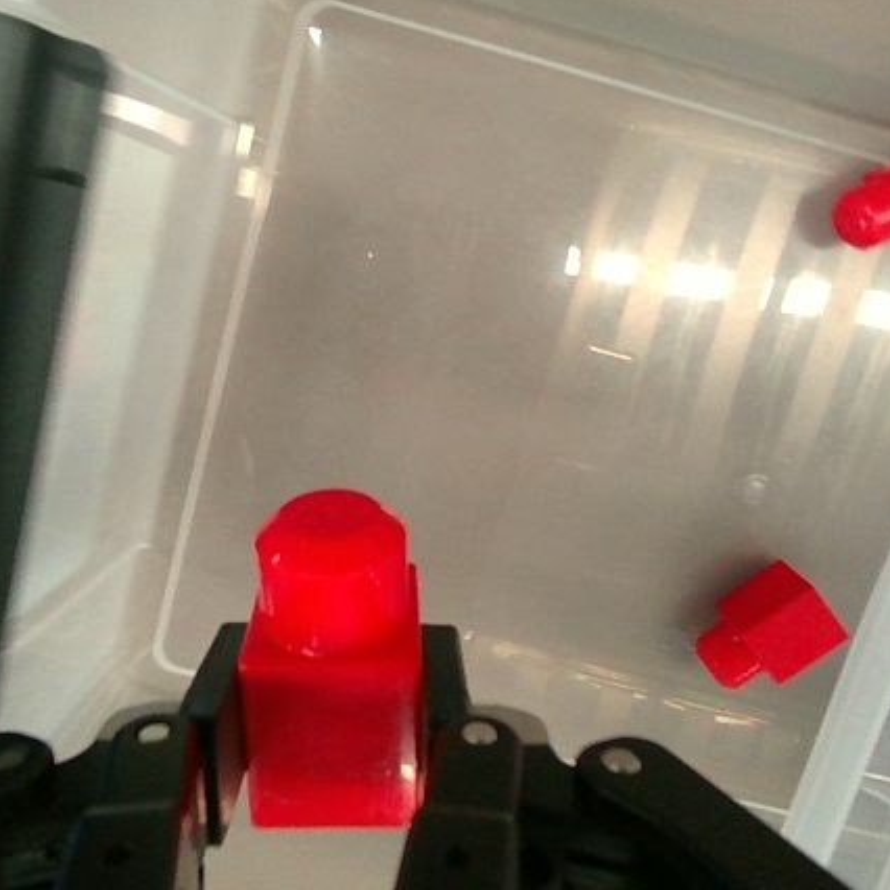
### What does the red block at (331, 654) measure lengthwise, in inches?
In the real world, the longest dimension of the red block at (331, 654) is about 2.3 inches.

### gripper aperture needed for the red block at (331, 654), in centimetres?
The width of the red block at (331, 654) is 3.0 centimetres.

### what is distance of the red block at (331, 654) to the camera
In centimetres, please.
Relative to the camera, the red block at (331, 654) sits at a depth of 13.4 centimetres.

